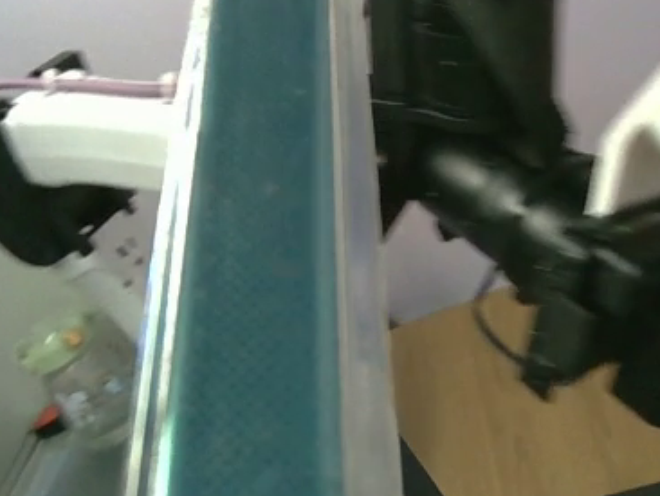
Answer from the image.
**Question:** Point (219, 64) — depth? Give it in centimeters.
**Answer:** 6.9 centimeters, roughly.

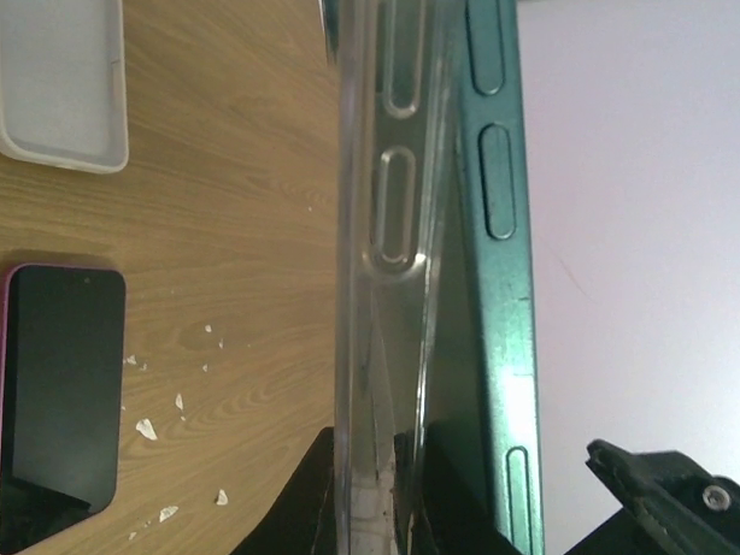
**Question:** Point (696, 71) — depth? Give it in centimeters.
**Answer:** 62.2 centimeters, roughly.

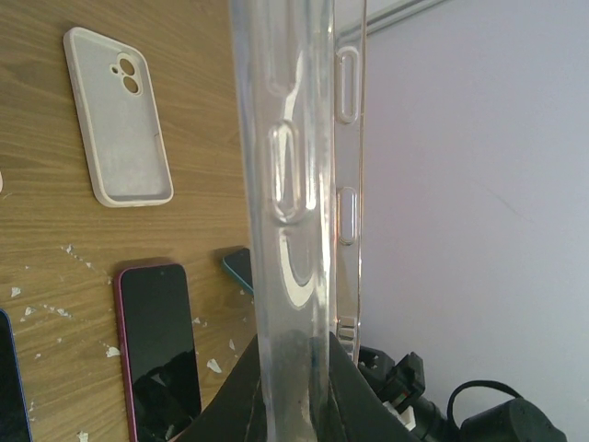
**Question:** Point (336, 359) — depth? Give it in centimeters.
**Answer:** 7.5 centimeters, roughly.

